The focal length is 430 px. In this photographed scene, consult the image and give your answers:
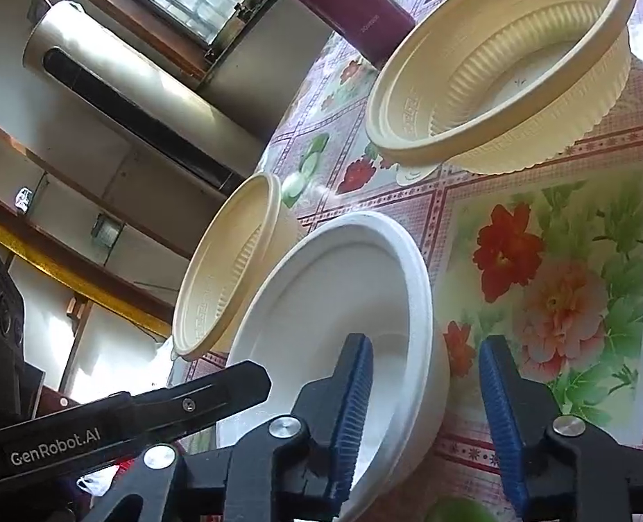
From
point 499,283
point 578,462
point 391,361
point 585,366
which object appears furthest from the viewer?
point 391,361

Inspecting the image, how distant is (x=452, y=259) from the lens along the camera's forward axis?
179 millimetres

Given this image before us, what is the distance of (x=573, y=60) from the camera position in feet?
0.324

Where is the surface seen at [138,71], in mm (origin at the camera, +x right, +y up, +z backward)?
(-865, 805, -1657)

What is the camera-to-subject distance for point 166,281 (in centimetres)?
203.8

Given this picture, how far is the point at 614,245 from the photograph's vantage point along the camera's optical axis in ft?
0.381

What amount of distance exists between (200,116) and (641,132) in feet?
6.320

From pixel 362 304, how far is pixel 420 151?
7.3 centimetres

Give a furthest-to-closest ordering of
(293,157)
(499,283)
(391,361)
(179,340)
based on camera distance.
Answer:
(293,157) > (179,340) > (391,361) > (499,283)

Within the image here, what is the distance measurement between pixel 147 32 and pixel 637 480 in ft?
7.386

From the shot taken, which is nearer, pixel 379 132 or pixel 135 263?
pixel 379 132

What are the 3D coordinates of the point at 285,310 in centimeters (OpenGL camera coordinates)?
(-1.8, -2.3, -20.3)

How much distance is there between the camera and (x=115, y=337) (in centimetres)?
192.6

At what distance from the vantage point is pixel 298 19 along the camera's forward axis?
1424mm

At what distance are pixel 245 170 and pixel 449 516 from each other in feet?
6.353

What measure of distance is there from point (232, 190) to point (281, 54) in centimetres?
67.4

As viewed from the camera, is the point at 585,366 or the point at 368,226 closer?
the point at 585,366

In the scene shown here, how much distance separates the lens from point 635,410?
0.293 ft

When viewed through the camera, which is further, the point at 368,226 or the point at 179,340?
the point at 179,340

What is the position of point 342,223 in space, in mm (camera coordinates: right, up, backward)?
(8, 15, -170)

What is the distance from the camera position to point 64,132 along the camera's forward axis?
1.790 metres

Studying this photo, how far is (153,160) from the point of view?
2085mm
